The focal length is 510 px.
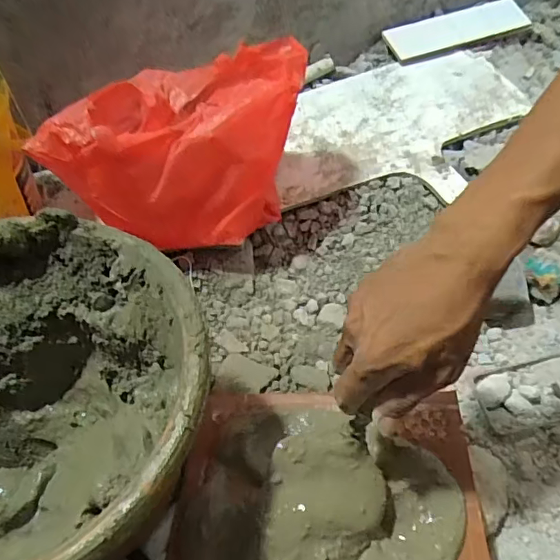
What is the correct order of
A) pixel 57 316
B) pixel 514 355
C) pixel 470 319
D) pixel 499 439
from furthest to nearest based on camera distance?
1. pixel 514 355
2. pixel 499 439
3. pixel 57 316
4. pixel 470 319

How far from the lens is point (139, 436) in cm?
35.2

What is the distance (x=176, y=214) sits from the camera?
55.3 cm

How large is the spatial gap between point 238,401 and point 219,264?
18.0 centimetres

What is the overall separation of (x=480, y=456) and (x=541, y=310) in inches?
8.33

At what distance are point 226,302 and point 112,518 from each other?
1.171ft

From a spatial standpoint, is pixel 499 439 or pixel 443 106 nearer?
pixel 499 439

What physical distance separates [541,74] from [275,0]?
46.4 centimetres

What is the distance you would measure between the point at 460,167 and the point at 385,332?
0.473 m

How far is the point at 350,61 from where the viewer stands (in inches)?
34.11

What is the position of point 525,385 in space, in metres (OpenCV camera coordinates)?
(0.255, 0.110, 0.534)

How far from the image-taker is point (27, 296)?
1.279 feet

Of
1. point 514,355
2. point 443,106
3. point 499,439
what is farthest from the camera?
point 443,106

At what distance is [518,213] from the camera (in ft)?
0.953

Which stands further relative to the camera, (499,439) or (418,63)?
(418,63)

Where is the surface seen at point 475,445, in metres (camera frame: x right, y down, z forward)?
(0.192, 0.162, 0.505)

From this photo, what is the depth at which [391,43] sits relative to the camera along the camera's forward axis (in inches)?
34.26

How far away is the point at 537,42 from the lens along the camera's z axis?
3.007ft

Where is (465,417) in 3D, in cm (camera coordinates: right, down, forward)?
(18.7, 13.9, 52.0)

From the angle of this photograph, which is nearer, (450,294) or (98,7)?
(450,294)

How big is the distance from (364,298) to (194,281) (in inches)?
12.36

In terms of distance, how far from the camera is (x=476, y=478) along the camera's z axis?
17.58 inches

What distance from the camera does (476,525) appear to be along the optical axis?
40.1 centimetres
